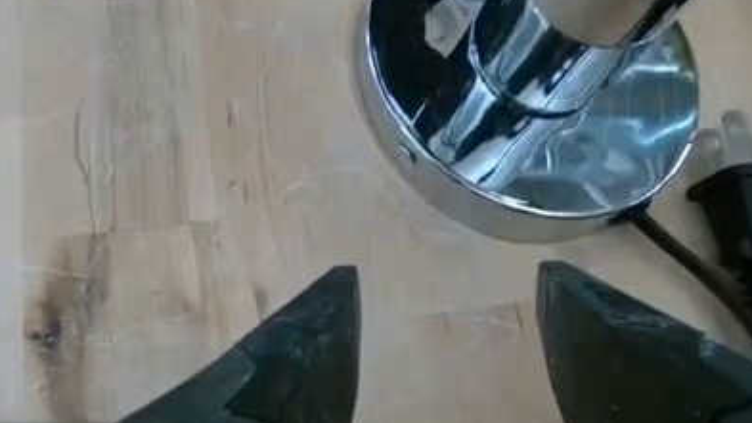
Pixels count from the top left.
**Determine if the end effector, advanced 3.8 centimetres along its pointing direction, would still be short of the round chrome base disc near (624, 140).**
Yes

**The round chrome base disc near (624, 140), relative to the gripper: left side or right side?**
Right

